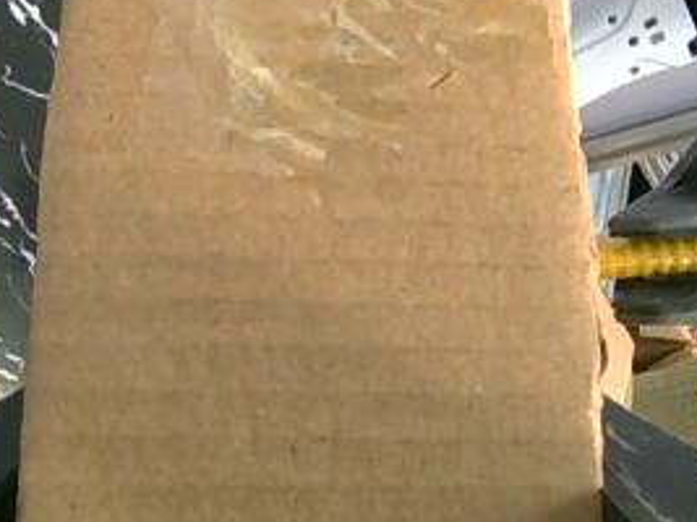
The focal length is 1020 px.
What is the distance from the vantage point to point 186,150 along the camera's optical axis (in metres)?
0.093

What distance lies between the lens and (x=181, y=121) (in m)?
0.094

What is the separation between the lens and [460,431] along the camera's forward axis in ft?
0.291

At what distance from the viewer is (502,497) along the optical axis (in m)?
0.088

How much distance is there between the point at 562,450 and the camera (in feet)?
0.292

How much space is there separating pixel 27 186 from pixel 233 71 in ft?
1.699

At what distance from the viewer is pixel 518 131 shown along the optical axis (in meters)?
0.097

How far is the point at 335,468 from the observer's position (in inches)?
3.43

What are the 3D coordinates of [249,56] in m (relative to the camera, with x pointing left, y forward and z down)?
(0.009, 0.096, -0.020)

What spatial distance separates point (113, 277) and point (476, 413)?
0.111 feet

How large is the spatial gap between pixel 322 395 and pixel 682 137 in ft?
2.894

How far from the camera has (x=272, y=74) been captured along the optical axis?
96mm

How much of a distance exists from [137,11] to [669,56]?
1.798 feet

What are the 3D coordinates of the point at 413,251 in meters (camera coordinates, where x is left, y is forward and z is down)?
(-0.006, 0.092, -0.001)

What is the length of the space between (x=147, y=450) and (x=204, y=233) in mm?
19

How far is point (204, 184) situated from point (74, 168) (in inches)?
0.47

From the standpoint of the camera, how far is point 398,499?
3.42 inches

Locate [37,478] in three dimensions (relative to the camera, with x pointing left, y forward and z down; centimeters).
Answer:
(2.6, 8.5, 1.8)
